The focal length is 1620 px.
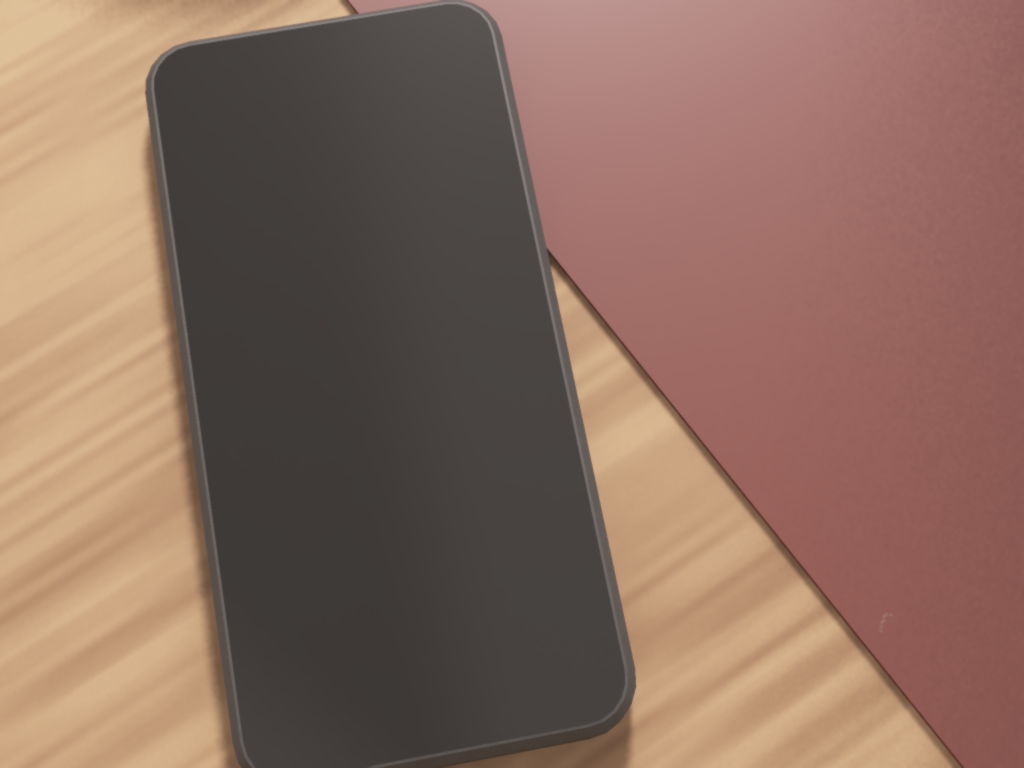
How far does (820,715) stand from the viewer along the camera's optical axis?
0.927 feet

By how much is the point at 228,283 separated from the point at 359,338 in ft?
0.09

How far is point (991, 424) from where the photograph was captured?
29.7 centimetres

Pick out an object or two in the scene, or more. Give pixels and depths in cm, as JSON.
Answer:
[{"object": "phone", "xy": [381, 398], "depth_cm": 28.9}]

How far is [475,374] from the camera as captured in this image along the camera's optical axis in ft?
0.95

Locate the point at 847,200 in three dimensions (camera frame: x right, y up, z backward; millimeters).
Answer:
(64, 35, -310)

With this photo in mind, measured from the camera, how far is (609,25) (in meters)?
0.32

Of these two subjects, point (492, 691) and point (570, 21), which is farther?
point (570, 21)

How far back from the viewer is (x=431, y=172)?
11.91 inches

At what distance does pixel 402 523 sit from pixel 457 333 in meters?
0.04

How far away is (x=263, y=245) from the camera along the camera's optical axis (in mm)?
298

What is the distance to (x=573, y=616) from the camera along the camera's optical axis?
0.28m

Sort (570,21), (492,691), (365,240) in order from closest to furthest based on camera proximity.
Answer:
1. (492,691)
2. (365,240)
3. (570,21)

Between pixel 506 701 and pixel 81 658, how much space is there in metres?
0.08

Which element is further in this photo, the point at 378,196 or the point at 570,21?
the point at 570,21

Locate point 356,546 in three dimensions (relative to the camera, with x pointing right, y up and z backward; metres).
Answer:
(-0.027, -0.028, -0.281)

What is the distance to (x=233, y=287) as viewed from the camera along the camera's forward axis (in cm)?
29.5

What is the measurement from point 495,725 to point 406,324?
73 millimetres
